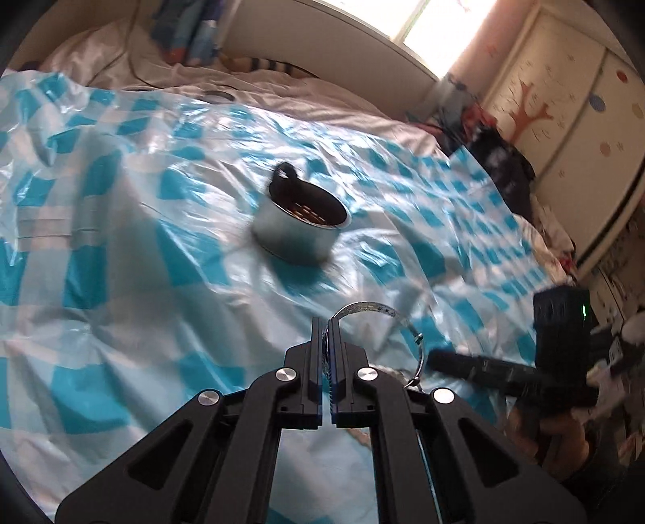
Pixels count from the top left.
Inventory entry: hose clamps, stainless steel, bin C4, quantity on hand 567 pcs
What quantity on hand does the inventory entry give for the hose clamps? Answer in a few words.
567 pcs
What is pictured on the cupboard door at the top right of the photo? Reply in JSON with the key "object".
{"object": "tree"}
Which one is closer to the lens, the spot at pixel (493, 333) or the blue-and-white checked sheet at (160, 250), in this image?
the blue-and-white checked sheet at (160, 250)
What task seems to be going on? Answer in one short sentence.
A metal ring is being handled with the gripper above a checked plastic sheet.
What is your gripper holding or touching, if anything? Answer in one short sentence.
Your gripper is holding a thin metal ring between its jaws.
